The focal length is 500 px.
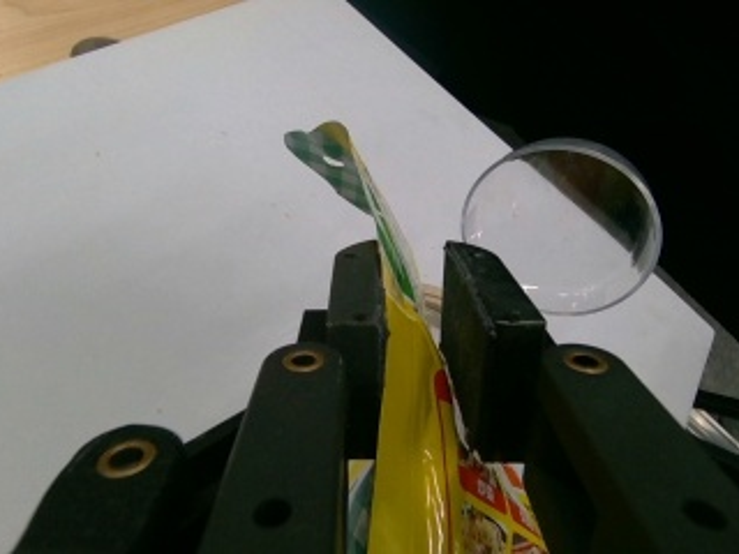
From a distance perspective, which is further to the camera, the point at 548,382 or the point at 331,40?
the point at 331,40

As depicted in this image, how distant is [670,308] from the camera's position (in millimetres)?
447

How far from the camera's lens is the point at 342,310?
0.275 feet

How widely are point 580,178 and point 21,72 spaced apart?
37.2cm

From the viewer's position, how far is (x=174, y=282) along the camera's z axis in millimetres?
291

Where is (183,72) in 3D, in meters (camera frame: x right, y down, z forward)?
(-0.139, -0.152, 0.370)

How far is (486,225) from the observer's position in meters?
0.22

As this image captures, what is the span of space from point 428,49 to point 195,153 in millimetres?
391

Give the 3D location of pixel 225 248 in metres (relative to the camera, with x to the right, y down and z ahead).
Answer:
(-0.091, -0.018, 0.314)

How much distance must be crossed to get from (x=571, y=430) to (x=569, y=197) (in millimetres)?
164

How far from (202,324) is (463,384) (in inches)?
8.90

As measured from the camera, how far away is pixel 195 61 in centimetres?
38.0

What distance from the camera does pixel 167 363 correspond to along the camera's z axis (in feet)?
0.88

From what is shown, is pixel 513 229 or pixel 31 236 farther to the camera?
pixel 31 236

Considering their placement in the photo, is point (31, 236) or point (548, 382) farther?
point (31, 236)

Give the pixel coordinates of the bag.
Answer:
(416, 405)

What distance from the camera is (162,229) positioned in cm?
30.4

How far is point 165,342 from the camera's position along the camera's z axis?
0.27 m
